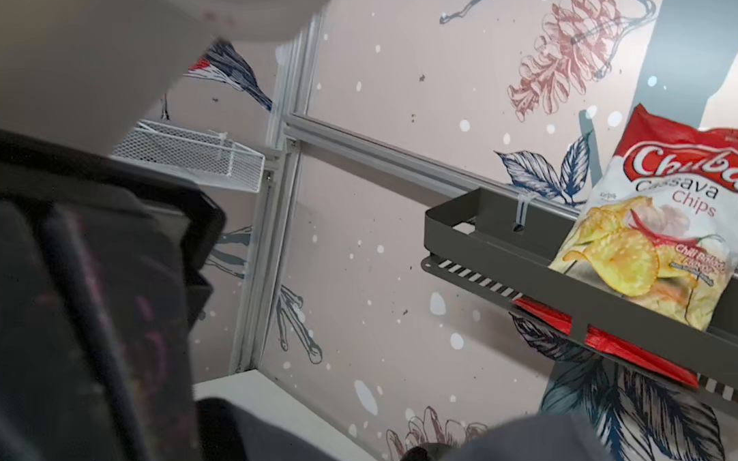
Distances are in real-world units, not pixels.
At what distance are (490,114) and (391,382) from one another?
41.8 cm

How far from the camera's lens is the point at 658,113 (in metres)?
0.495

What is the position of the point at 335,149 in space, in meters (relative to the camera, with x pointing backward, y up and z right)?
(-0.768, 0.114, -0.041)

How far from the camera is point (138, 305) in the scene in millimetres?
88

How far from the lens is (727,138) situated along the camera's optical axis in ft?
1.371

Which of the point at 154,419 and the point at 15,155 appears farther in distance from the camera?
the point at 15,155

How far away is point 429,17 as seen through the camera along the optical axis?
70.9 cm

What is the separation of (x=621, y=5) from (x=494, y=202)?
26.3 cm

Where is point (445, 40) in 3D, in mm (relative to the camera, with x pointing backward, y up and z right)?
(-691, 252, 118)

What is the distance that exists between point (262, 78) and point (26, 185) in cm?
77.9

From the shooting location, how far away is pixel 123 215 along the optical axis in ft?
0.326

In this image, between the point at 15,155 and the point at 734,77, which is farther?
the point at 734,77

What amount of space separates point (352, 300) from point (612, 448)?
0.468m

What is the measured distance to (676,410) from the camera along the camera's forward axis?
46.2 cm

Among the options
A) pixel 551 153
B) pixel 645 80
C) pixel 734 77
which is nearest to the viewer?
pixel 734 77

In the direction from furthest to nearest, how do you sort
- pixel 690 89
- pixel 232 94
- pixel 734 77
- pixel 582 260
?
1. pixel 232 94
2. pixel 690 89
3. pixel 734 77
4. pixel 582 260

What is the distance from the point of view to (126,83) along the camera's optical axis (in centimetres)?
10.9

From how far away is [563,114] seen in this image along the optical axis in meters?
0.574

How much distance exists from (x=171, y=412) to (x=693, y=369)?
38.9 centimetres

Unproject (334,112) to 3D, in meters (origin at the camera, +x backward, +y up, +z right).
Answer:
(-0.824, 0.176, -0.044)

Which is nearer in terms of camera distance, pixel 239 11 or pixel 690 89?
pixel 239 11

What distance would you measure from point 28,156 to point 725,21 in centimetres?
60.1

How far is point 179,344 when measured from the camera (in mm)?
89
